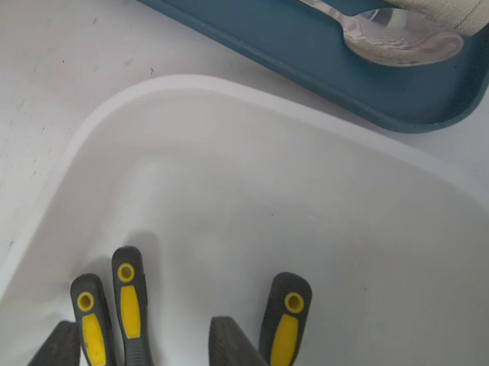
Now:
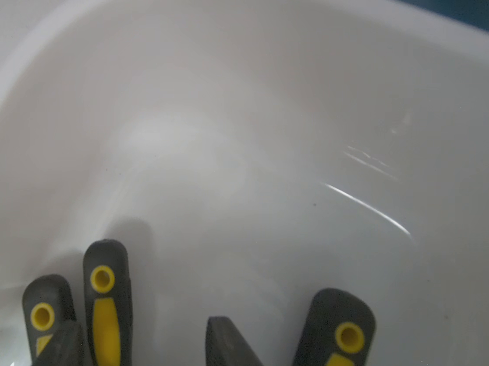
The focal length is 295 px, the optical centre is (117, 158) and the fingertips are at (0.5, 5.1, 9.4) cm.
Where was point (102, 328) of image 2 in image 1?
[127, 306]
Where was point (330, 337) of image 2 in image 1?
[281, 303]
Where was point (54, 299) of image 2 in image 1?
[93, 289]
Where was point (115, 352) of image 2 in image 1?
[136, 323]
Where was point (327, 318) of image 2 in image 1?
[281, 292]
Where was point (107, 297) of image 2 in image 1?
[129, 285]
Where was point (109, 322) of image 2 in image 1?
[131, 302]
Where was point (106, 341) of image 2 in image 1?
[130, 316]
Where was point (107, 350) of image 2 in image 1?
[130, 321]
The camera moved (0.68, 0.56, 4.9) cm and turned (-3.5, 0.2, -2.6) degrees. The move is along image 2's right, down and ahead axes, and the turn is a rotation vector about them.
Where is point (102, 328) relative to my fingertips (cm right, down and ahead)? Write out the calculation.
In image 1: (127, 306)
Lens distortion: small
With the camera's turn undone = (127, 306) rotated by (3.5, -0.2, 2.6) degrees = (120, 284)
Parallax in y = 284 - 328 = -44 px
Pixels from centre = 284 - 158 = 126 px
Depth = (focal length * move down - pixels from centre * move ahead) / parallax = (295 * 0.56 - 126 * 4.9) / (-44) = (165.2 - 617.4) / (-44) = -452.2 / (-44) = 10.3 cm
Right of the camera: about -0.5 cm
Down from the camera: about 5.6 cm
From the fingertips = (right, down, depth) - fingertips = (-0.5, 5.6, 10.3) - (0.5, 5.1, 9.4) = (-1.0, 0.5, 0.9) cm
Between the fingers? maybe
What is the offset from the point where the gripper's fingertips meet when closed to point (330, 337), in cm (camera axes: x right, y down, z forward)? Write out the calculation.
In image 1: (281, 303)
Lens distortion: small
With the camera's turn undone = (281, 303) rotated by (3.5, -0.2, 2.6) degrees = (269, 288)
Parallax in x = 269 - 330 = -61 px
Pixels from centre = 269 - 117 = 152 px
Depth = (focal length * move right - pixels from centre * move ahead) / parallax = (295 * 0.68 - 152 * 4.9) / (-61) = (200.6 - 744.8) / (-61) = -544.2 / (-61) = 8.9 cm
Right of the camera: about 6.4 cm
Down from the camera: about 5.1 cm
From the fingertips = (right, down, depth) - fingertips = (6.4, 5.1, 8.9) - (0.5, 5.1, 9.4) = (5.9, 0.0, -0.5) cm
Between the fingers? no
